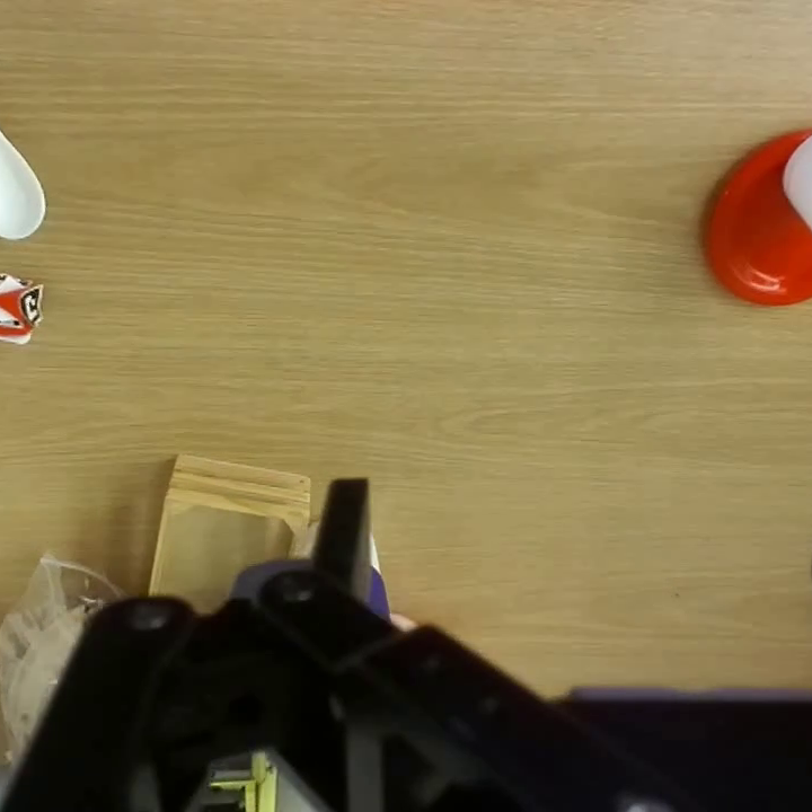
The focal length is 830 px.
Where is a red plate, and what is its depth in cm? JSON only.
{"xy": [768, 261], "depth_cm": 64.9}
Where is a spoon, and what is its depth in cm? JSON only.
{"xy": [7, 184], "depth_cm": 55.8}
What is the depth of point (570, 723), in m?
0.081
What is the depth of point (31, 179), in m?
0.561
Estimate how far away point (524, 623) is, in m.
0.828
